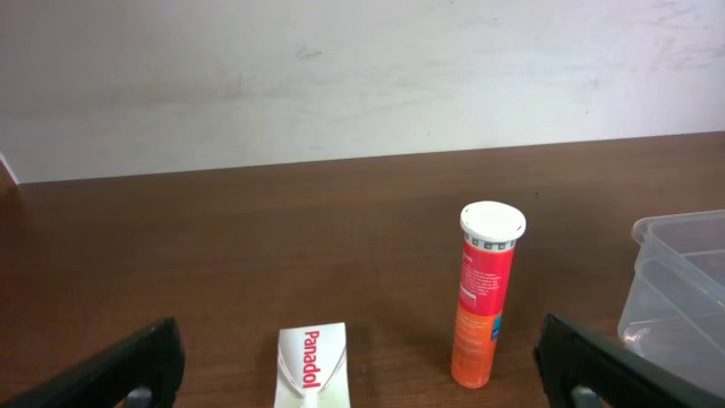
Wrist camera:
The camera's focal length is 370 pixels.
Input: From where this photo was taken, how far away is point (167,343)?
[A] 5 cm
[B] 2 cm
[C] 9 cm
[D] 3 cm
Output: [C]
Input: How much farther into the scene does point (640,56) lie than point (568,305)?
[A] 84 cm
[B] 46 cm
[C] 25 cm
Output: [C]
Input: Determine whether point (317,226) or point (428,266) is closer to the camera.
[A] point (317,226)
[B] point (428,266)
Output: [B]
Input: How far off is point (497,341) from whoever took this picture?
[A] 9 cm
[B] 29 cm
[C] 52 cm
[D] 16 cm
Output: [B]
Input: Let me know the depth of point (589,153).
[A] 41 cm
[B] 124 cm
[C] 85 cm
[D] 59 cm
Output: [D]
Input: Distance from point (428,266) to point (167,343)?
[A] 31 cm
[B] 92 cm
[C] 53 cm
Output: [A]
